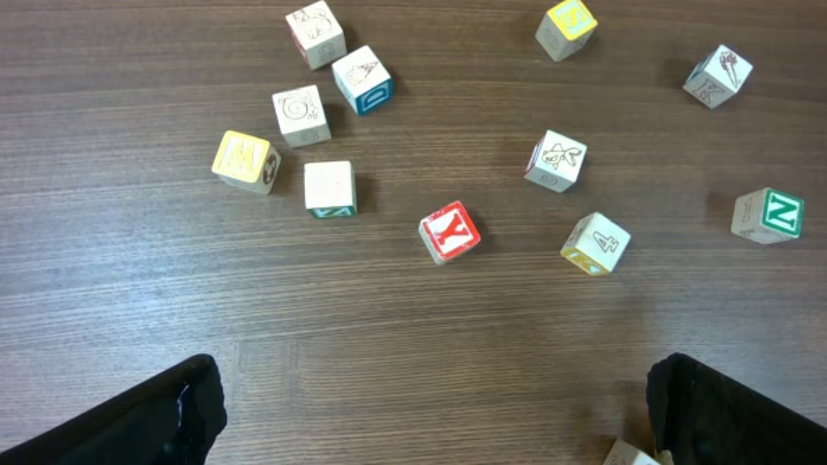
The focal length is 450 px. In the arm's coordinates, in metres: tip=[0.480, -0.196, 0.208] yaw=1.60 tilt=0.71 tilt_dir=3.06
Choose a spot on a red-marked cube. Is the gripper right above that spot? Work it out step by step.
Red-marked cube: at (447, 230)
Spot straight below the gripper: (412, 347)
Error right in the picture ≈ 0.019 m
Error up in the picture ≈ 0.073 m
Picture right, in the arm's axes = (cos(yaw), sin(yaw)) = (cos(1.60), sin(1.60)) = (-0.029, 1.000)
Picture up, in the arm's axes = (-sin(yaw), cos(yaw)) = (-1.000, -0.029)
Move = error right * picture right + error up * picture up = 0.019 * (-0.029, 1.000) + 0.073 * (-1.000, -0.029) = (-0.074, 0.017) m
New position = tip + move = (0.480, -0.196) + (-0.074, 0.017) = (0.406, -0.179) m
Length of the move = sqrt((-0.074)^2 + 0.017^2) = 0.076 m
Lined up (within 0.02 m)? 0.076 >= 0.02, so no
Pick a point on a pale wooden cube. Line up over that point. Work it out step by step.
Pale wooden cube: at (719, 75)
Spot straight below the gripper: (412, 347)
Error right in the picture ≈ 0.224 m
Error up in the picture ≈ 0.198 m
Picture right, in the arm's axes = (cos(yaw), sin(yaw)) = (cos(1.60), sin(1.60)) = (-0.029, 1.000)
Picture up, in the arm's axes = (-sin(yaw), cos(yaw)) = (-1.000, -0.029)
Move = error right * picture right + error up * picture up = 0.224 * (-0.029, 1.000) + 0.198 * (-1.000, -0.029) = (-0.204, 0.218) m
New position = tip + move = (0.480, -0.196) + (-0.204, 0.218) = (0.276, 0.022) m
Length of the move = sqrt((-0.204)^2 + 0.218^2) = 0.299 m
Lined up before the move (within 0.02 m)? 0.299 >= 0.02, so no
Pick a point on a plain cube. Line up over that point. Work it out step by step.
Plain cube: at (364, 80)
Spot straight below the gripper: (412, 347)
Error right in the picture ≈ -0.039 m
Error up in the picture ≈ 0.176 m
Picture right, in the arm's axes = (cos(yaw), sin(yaw)) = (cos(1.60), sin(1.60)) = (-0.029, 1.000)
Picture up, in the arm's axes = (-sin(yaw), cos(yaw)) = (-1.000, -0.029)
Move = error right * picture right + error up * picture up = -0.039 * (-0.029, 1.000) + 0.176 * (-1.000, -0.029) = (-0.175, -0.044) m
New position = tip + move = (0.480, -0.196) + (-0.175, -0.044) = (0.305, -0.240) m
Length of the move = sqrt((-0.175)^2 + (-0.044)^2) = 0.180 m
Lined up before the move (within 0.02 m)? 0.180 >= 0.02, so no
